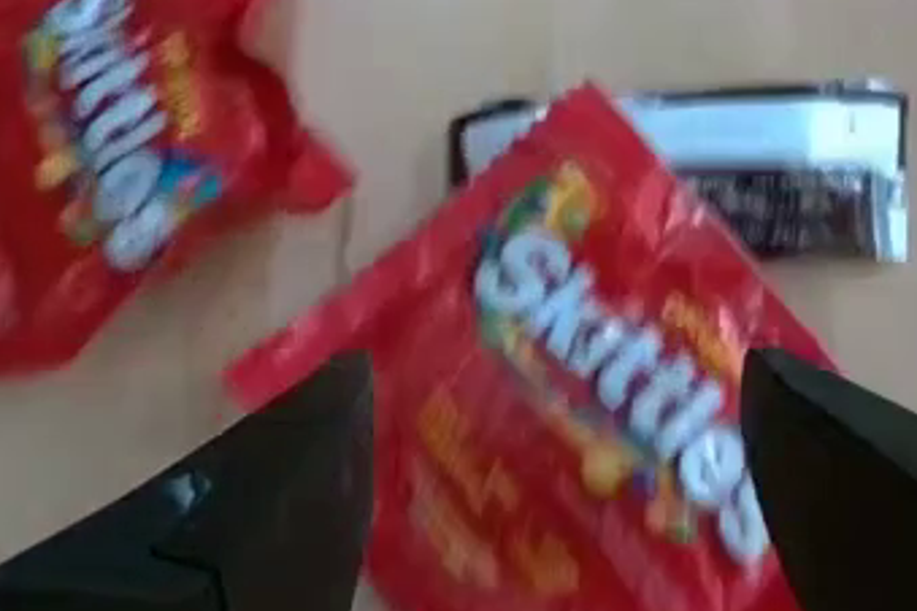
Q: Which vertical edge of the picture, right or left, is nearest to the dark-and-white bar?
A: right
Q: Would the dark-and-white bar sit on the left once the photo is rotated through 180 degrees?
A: yes
